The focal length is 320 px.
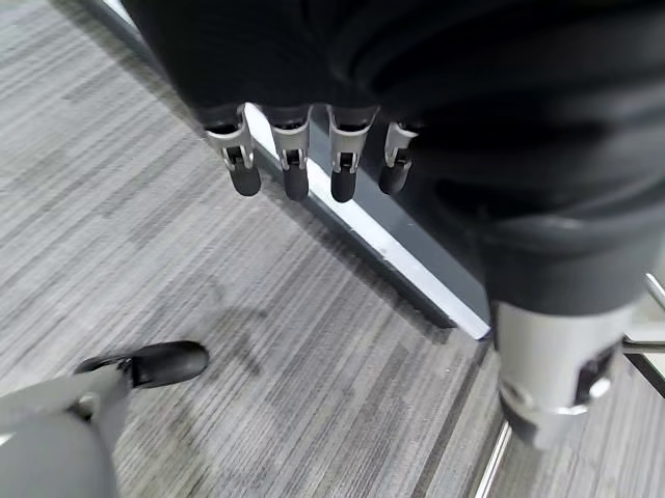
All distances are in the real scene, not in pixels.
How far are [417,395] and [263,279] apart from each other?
41.7 cm

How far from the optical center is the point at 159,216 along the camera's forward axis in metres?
0.586

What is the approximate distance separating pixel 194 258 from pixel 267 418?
0.319 meters

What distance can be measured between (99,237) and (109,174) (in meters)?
0.114

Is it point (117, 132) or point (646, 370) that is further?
point (646, 370)

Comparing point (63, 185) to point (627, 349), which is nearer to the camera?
point (63, 185)

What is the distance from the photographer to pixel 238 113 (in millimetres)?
111

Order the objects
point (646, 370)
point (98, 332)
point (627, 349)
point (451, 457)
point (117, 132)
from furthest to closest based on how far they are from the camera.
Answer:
point (646, 370) > point (627, 349) > point (451, 457) > point (117, 132) > point (98, 332)

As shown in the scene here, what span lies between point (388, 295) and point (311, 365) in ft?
0.767

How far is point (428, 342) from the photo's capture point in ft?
2.482

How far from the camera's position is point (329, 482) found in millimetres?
606

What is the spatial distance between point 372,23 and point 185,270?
607 millimetres

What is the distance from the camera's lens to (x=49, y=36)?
0.570 m

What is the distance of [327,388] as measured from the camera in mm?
640

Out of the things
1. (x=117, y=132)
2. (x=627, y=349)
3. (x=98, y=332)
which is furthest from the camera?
(x=627, y=349)

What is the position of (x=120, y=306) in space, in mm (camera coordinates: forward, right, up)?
(538, -366, -65)

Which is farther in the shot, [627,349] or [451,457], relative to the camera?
[627,349]

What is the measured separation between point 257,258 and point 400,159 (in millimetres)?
529

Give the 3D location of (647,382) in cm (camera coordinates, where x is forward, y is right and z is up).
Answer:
(107.0, 100.6, -38.0)

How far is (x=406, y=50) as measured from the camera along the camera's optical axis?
2.02 inches

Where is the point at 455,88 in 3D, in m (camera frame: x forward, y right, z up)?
(0.048, 0.017, 0.026)

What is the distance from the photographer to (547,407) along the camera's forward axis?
6.6cm

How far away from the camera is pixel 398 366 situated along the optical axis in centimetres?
71.2
